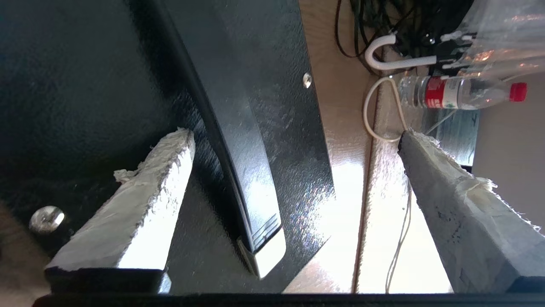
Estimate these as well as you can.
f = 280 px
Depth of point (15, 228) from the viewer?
Maybe 18 cm.
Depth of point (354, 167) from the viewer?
Maybe 51 cm.
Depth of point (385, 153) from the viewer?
Maybe 57 cm.
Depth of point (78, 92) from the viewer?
Maybe 18 cm.
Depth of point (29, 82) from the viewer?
Maybe 17 cm.
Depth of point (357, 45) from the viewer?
Maybe 44 cm.
